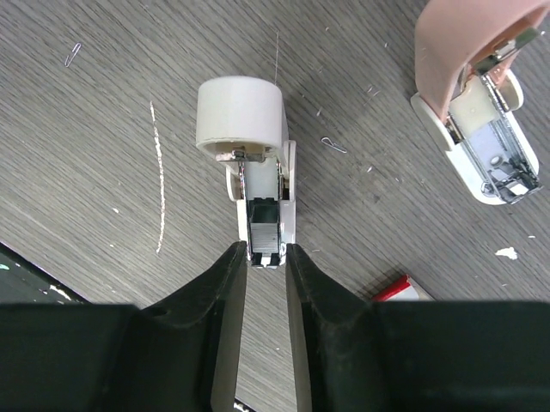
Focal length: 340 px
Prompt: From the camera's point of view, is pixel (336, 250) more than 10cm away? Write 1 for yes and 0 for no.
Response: 1

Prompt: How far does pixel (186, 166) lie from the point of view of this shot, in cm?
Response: 16.0cm

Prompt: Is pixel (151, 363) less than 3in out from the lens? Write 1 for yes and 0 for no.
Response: 1

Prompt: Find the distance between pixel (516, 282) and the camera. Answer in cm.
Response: 17.2cm

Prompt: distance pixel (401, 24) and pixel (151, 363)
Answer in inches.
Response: 5.4in

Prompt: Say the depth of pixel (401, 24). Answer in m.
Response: 0.126m

